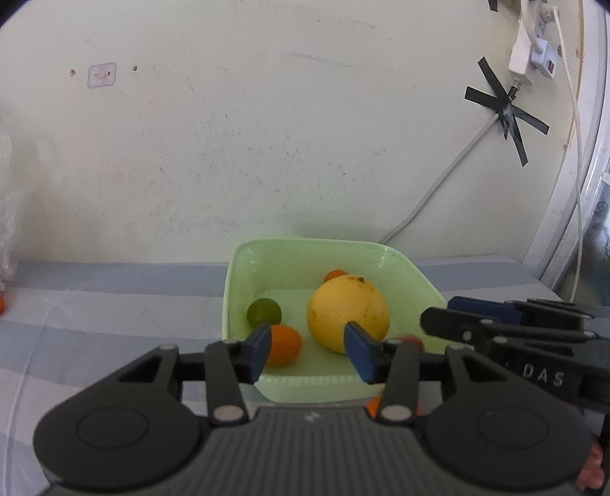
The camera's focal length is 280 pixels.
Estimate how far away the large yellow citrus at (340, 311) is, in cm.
20.7
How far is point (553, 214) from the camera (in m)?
0.417
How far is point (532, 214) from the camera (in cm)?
42.2
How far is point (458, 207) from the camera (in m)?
0.363
